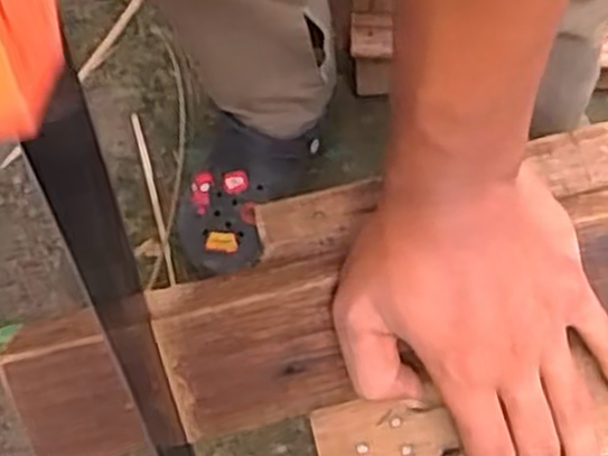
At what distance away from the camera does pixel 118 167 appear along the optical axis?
98.0cm

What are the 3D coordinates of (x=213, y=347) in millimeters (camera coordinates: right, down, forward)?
(-38, 52, 390)

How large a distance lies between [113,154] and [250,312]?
63.5 cm

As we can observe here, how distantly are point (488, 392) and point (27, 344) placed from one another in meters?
0.196

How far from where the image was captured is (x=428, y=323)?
345mm

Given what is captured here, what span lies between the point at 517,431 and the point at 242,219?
0.561 metres

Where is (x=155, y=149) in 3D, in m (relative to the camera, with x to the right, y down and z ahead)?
(-0.152, -0.081, 0.981)

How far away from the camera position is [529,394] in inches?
13.77

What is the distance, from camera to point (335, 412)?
0.403 meters

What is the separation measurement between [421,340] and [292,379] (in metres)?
0.074

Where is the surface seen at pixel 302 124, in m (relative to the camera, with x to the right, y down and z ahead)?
(0.002, -0.098, 0.874)

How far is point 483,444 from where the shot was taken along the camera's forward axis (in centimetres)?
35.1

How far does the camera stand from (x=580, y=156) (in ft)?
1.447

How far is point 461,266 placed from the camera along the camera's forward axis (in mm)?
347

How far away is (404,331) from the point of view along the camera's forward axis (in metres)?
0.347

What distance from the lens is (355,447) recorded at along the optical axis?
397 millimetres
